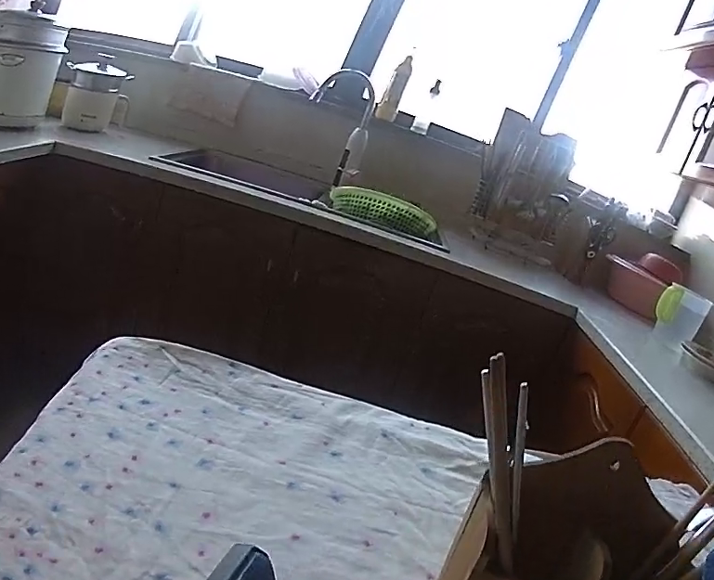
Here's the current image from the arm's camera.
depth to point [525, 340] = 1.42 m
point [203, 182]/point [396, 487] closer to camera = point [396, 487]
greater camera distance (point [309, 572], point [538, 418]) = point [538, 418]
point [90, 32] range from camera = 1.89 m
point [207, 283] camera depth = 1.40 m
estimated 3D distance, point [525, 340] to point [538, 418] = 0.21 m
